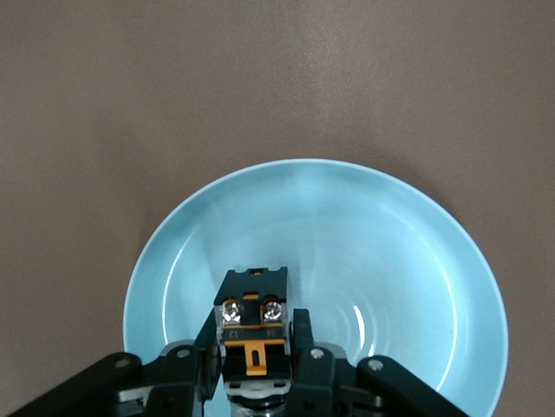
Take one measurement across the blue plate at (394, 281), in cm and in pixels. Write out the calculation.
Real size ~ 16.9 cm
Edges: (146, 246), (502, 304)
Size in pixels = sqrt((502 - 146)**2 + (304 - 246)**2) = 361 px
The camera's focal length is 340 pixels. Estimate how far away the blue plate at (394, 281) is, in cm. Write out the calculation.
Depth = focal length * real size / size in pixels = 340 * 16.9 / 361 = 15.9 cm
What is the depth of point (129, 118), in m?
0.173
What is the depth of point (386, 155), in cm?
16.4
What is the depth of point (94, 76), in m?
0.171
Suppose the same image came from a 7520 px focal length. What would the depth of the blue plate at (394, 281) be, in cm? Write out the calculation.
Depth = focal length * real size / size in pixels = 7520 * 16.9 / 361 = 352.0 cm
